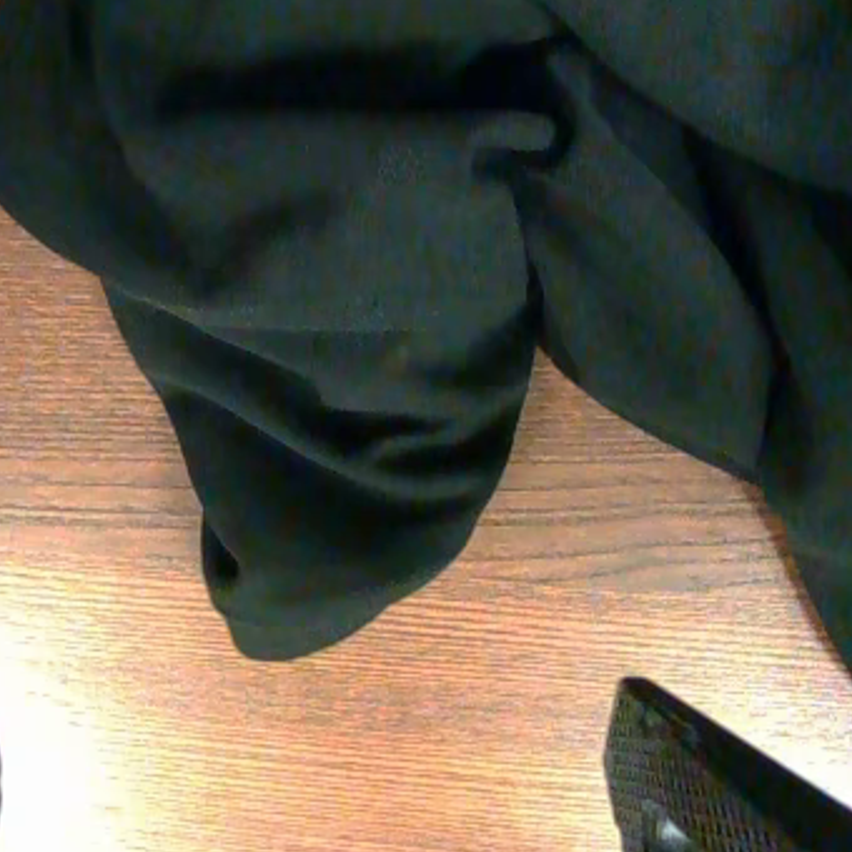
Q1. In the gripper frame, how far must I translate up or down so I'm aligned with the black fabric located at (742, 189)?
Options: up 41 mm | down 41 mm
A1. up 41 mm

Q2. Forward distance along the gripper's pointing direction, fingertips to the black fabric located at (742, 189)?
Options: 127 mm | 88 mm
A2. 127 mm

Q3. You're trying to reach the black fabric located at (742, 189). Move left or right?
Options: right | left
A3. right

